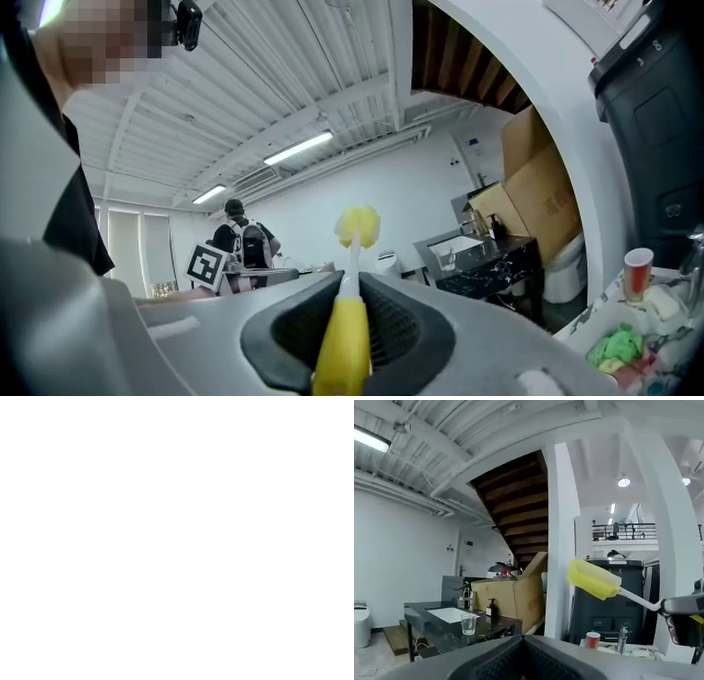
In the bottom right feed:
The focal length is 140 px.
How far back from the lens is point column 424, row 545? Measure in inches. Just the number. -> 96.9
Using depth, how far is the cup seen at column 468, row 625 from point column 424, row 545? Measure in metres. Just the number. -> 2.715
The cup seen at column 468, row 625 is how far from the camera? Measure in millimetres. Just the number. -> 552
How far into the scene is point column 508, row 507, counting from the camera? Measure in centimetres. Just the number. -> 243.1
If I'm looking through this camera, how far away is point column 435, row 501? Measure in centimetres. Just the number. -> 244.4
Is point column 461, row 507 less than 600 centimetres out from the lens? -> yes
